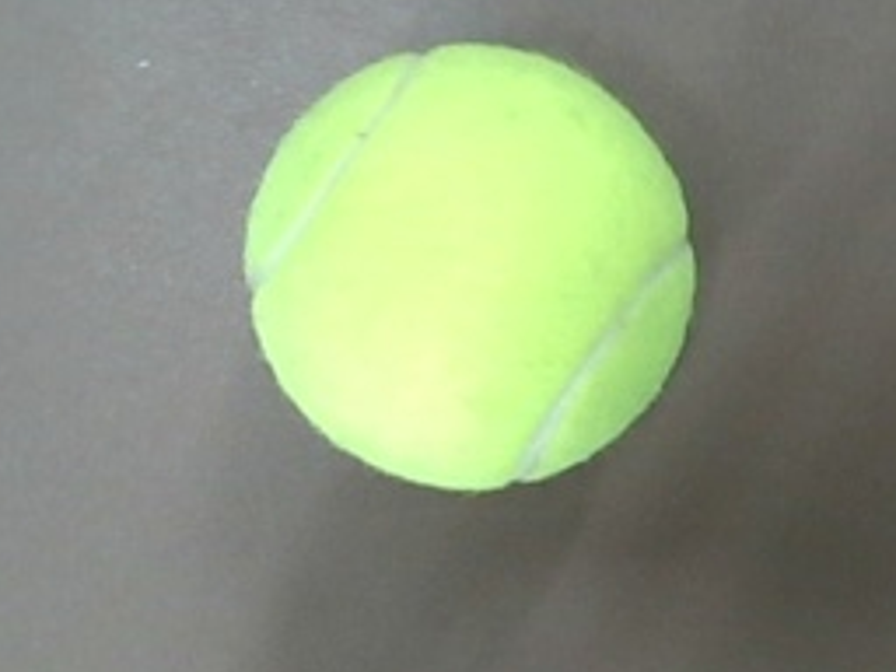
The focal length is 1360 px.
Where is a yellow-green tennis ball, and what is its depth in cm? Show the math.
Position in the image: (470, 229)
Edges: (436, 51), (503, 484)
Size in pixels = sqrt((503 - 436)**2 + (484 - 51)**2) = 438 px
Physical size ~ 6.3 cm
Depth = focal length * physical size / size in pixels = 1360 * 6.3 / 438 = 19.6 cm
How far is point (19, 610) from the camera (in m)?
0.24
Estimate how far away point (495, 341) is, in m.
0.19
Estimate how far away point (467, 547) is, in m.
0.24
